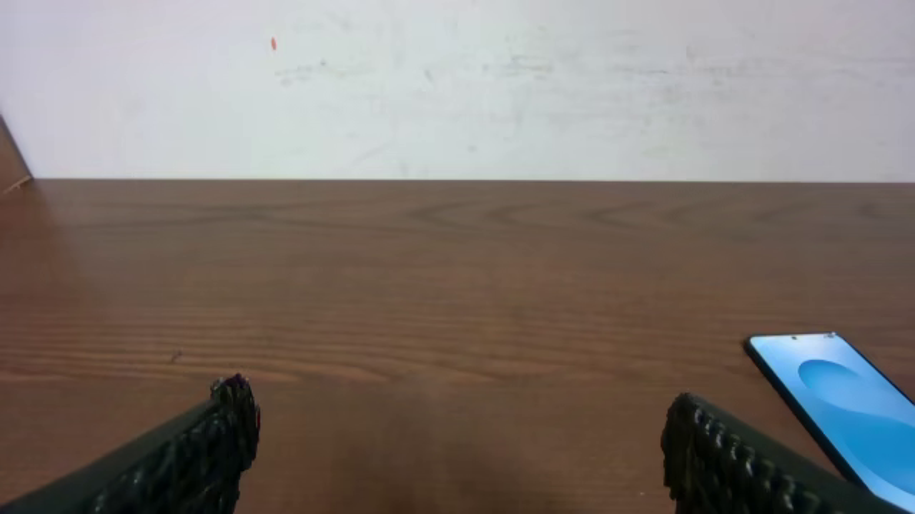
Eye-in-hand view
What's the distance between the gripper's fingertips and the phone (centimeters)?
Answer: I estimate 32.8 cm.
